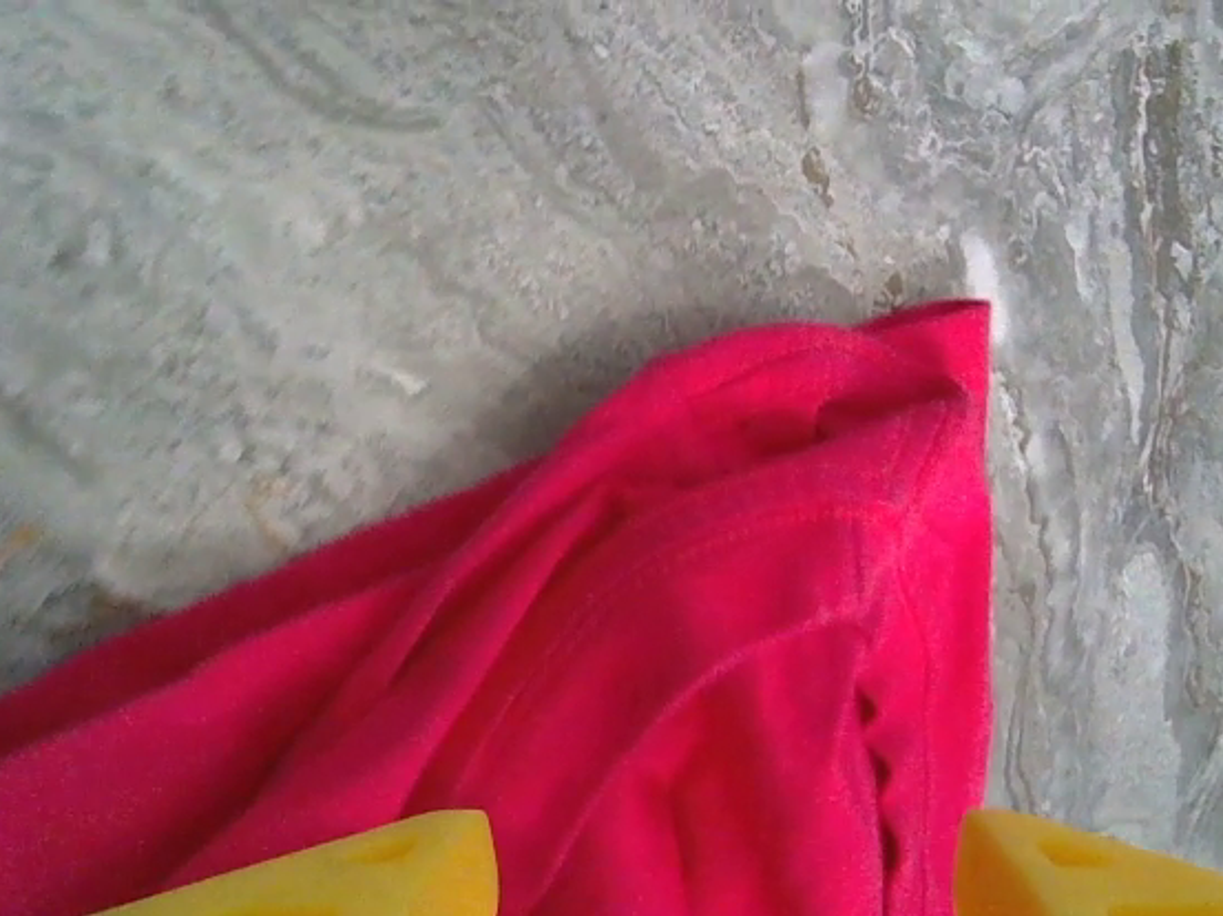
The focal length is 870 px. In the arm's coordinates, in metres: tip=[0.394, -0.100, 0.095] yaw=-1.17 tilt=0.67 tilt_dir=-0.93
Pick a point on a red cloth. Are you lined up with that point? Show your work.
Red cloth: at (684, 647)
Spot straight below the gripper: (499, 669)
Error right in the picture ≈ 0.026 m
Error up in the picture ≈ 0.002 m
Picture right, in the arm's axes = (cos(yaw), sin(yaw)) = (cos(-1.17), sin(-1.17)) = (0.390, -0.921)
Picture up, in the arm's axes = (-sin(yaw), cos(yaw)) = (0.921, 0.390)
Move = error right × picture right + error up × picture up = 0.026 × (0.390, -0.921) + 0.002 × (0.921, 0.390) = (0.012, -0.023) m
New position = tip + move = (0.394, -0.100) + (0.012, -0.023) = (0.406, -0.123) m
Length of the move = √(0.012² + (-0.023)²) = 0.026 m
Lined up (within 0.02 m)? 0.026 ≥ 0.02, so no
